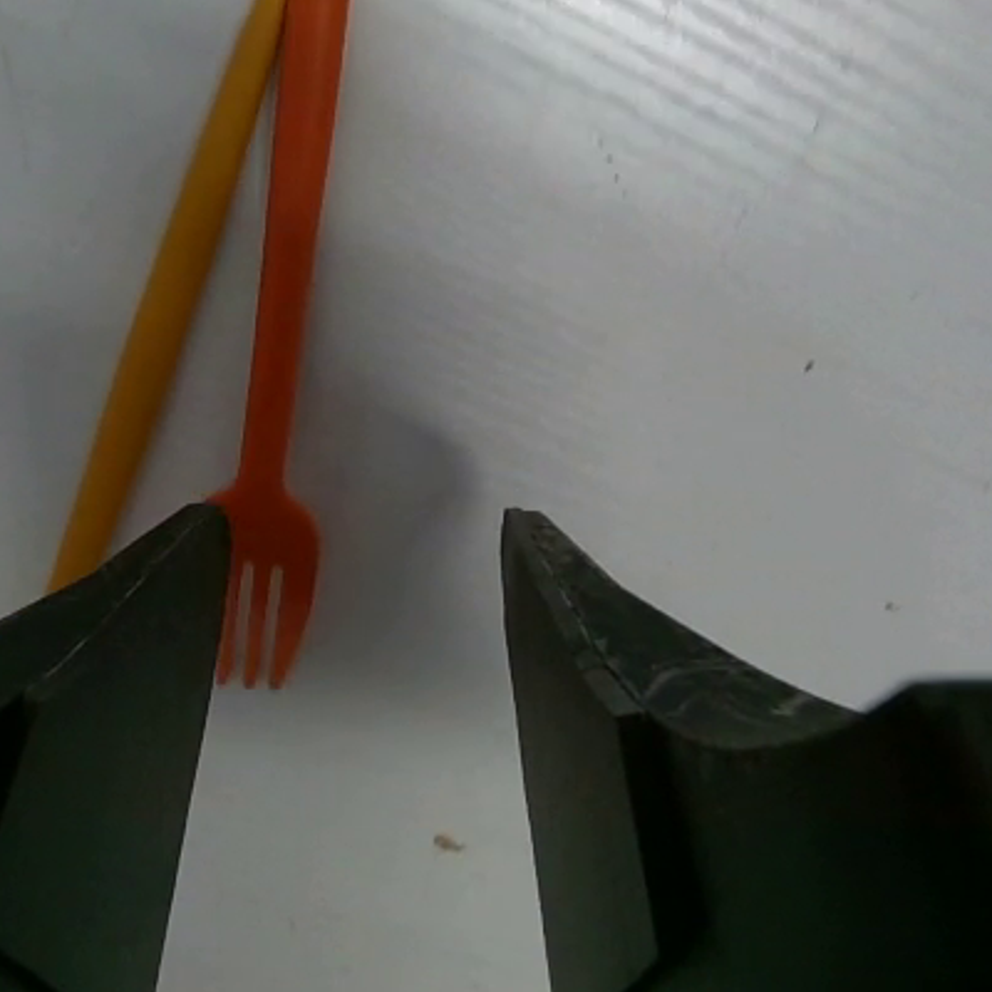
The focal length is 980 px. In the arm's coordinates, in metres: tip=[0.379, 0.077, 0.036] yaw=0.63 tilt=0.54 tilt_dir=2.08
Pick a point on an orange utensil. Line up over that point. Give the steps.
Orange utensil: at (274, 529)
Where the gripper would land: (357, 472)
Offset right in the image: about -0.015 m
Offset up in the image: about -0.010 m
Image right, in the arm's axes = (cos(yaw), sin(yaw)) = (cos(0.63), sin(0.63)) = (0.808, 0.589)
Image up, in the arm's axes = (-sin(yaw), cos(yaw)) = (-0.589, 0.808)
Move = offset right * image right + offset up * image up = -0.015 * (0.808, 0.589) + (-0.010) * (-0.589, 0.808) = (-0.006, -0.017) m
New position = tip + move = (0.379, 0.077) + (-0.006, -0.017) = (0.373, 0.060) m
Length of the move = sqrt((-0.006)^2 + (-0.017)^2) = 0.018 m
Already lined up (within 0.02 m)? 0.018 < 0.02, so yes
